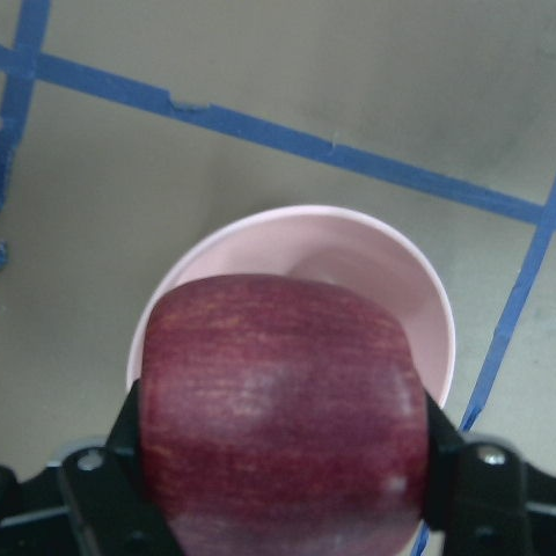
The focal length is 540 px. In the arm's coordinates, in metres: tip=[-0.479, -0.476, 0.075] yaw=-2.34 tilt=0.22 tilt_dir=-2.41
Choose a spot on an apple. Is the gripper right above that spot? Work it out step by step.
Apple: pixel (284, 417)
Where the gripper would land: (274, 407)
Error right in the picture ~ -0.008 m
Error up in the picture ~ 0.016 m
Picture right, in the arm's axes = (cos(yaw), sin(yaw)) = (cos(-2.34), sin(-2.34)) = (-0.696, -0.718)
Picture up, in the arm's axes = (-sin(yaw), cos(yaw)) = (0.718, -0.696)
Move = error right * picture right + error up * picture up = -0.008 * (-0.696, -0.718) + 0.016 * (0.718, -0.696) = (0.017, -0.005) m
New position = tip + move = (-0.479, -0.476) + (0.017, -0.005) = (-0.462, -0.481) m
Length of the move = sqrt(0.017**2 + (-0.005)**2) = 0.018 m
Lined up (within 0.02 m)? 0.018 < 0.02, so yes
